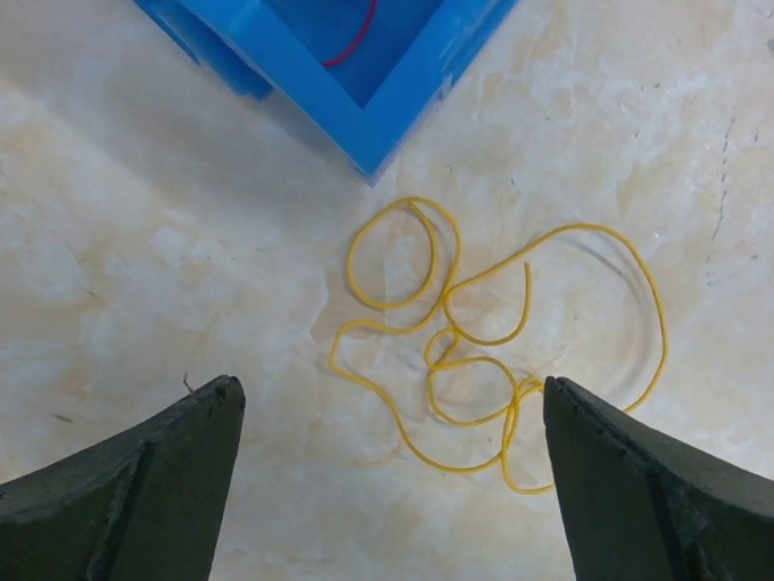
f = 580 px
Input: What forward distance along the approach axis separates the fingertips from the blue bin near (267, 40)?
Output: Still 50 mm.
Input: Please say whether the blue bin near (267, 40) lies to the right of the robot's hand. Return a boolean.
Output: False
